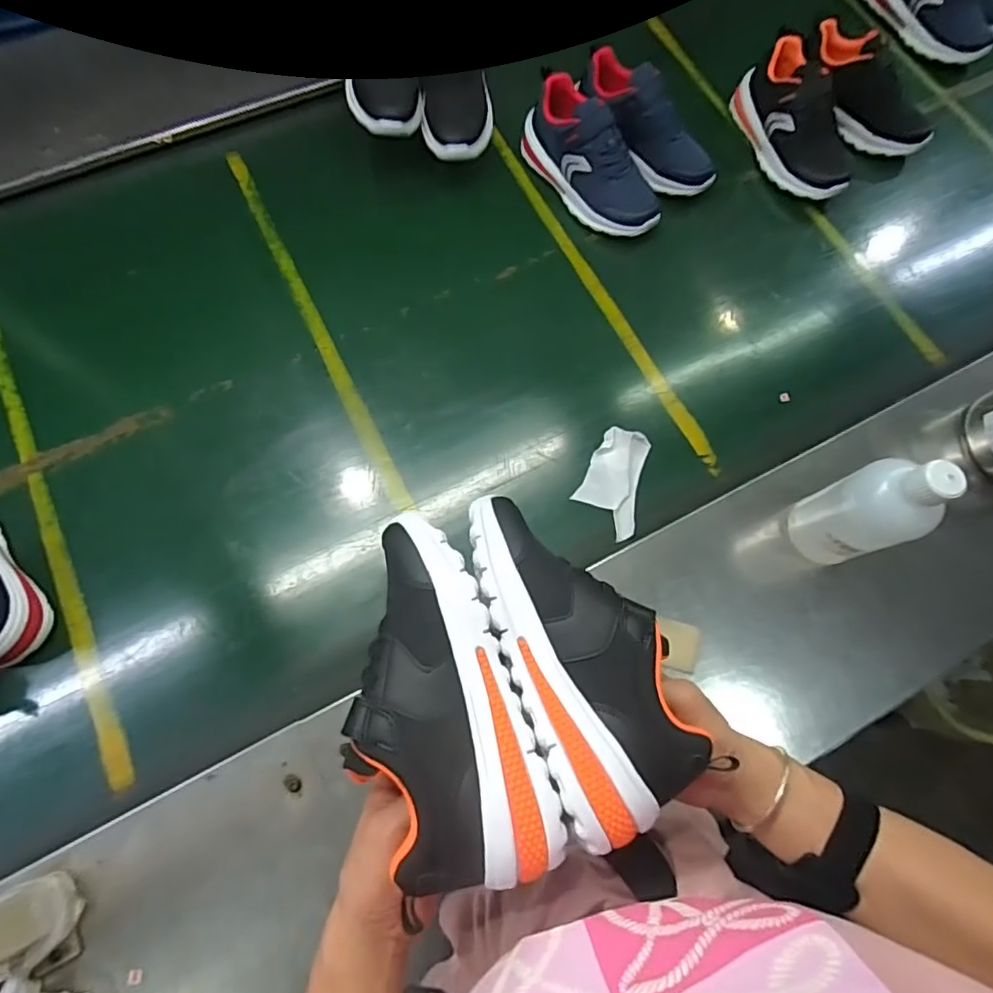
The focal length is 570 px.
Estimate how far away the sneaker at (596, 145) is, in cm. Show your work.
Opposite edges: (541, 89), (657, 223)
Real span parallel to the image plane ≈ 23.9 cm
Span in the image = √((657 − 541)² + (223 − 89)²) = 177 px
Depth = focal length × real span / span in the image = 570 × 23.9 / 177 = 77.0 cm
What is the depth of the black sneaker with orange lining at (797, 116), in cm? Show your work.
Opposite edges: (768, 51), (842, 190)
Real span parallel to the image plane ≈ 22.2 cm
Span in the image = √((842 − 768)² + (190 − 51)²) = 157 px
Depth = focal length × real span / span in the image = 570 × 22.2 / 157 = 80.6 cm
